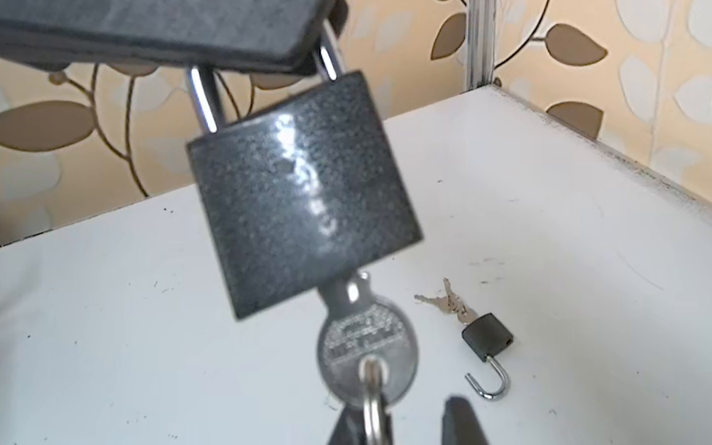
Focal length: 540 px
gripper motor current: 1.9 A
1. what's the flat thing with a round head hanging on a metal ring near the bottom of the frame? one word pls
Key
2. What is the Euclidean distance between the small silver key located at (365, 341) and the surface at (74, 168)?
Around 67.7 cm.
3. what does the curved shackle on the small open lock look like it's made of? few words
Shiny silver metal, probably steel
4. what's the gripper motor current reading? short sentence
The gripper motor current reads 1.9 A.
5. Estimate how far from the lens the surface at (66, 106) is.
Around 63.9 cm.
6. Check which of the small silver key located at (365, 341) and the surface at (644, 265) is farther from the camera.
The surface at (644, 265).
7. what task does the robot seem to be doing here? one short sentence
It seems to be unlocking a padlock with a key.
